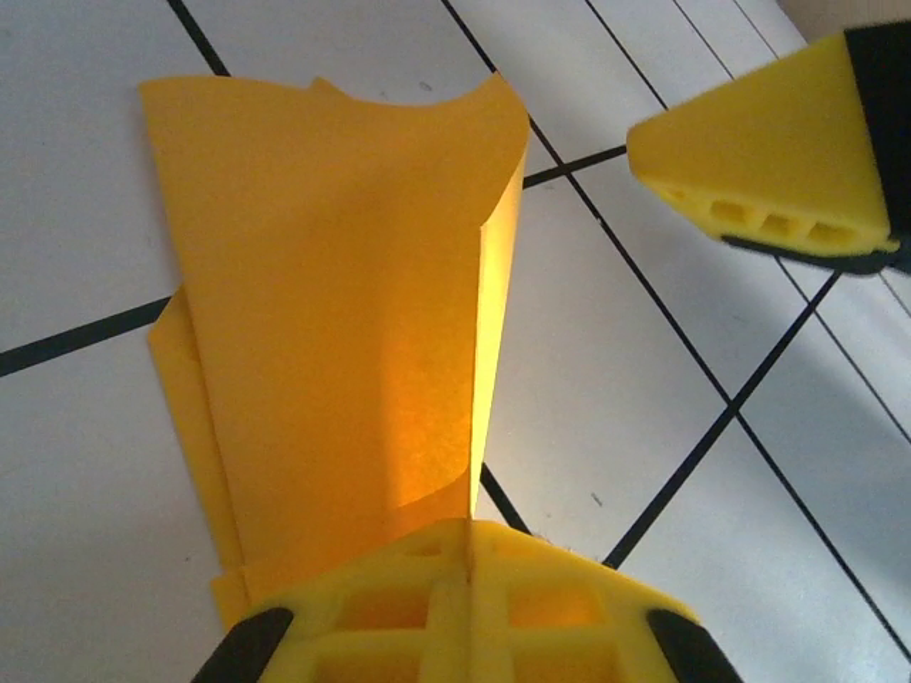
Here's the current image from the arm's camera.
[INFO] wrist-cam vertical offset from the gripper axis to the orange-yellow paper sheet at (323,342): up: 1.9 centimeters
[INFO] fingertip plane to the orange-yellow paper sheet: 3.9 centimeters
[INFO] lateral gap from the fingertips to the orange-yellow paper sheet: left: 2.9 centimeters
